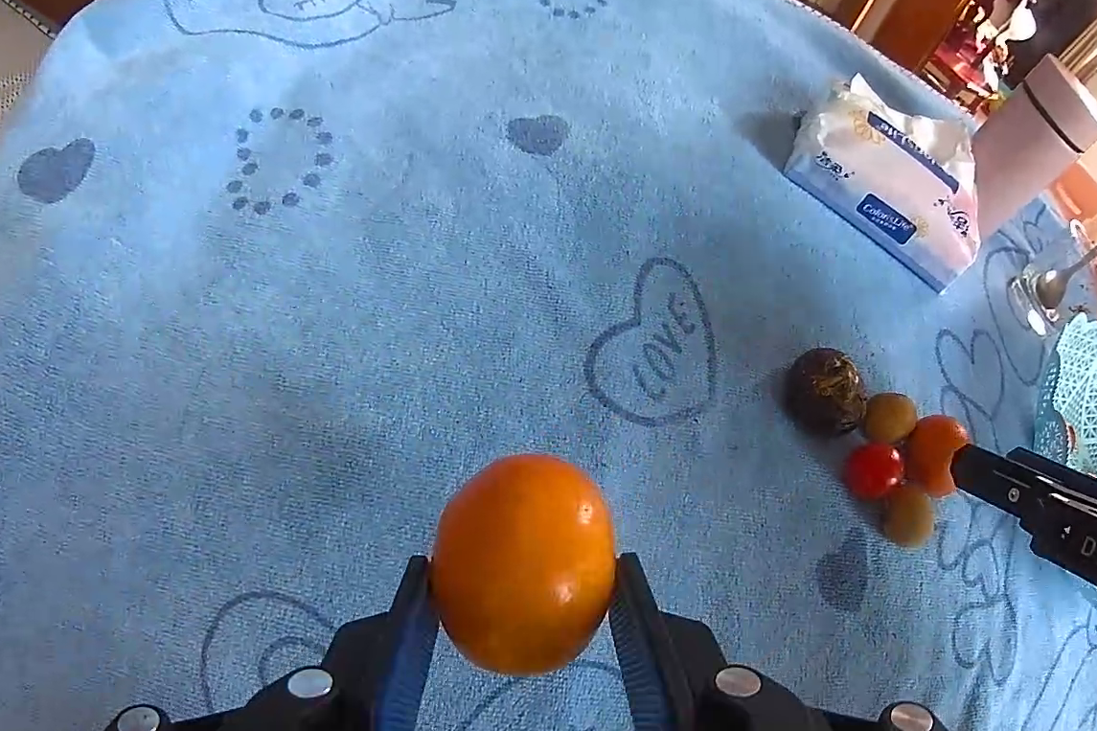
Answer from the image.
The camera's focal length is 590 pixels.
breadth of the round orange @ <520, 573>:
0.035 metres
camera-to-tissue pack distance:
0.261 metres
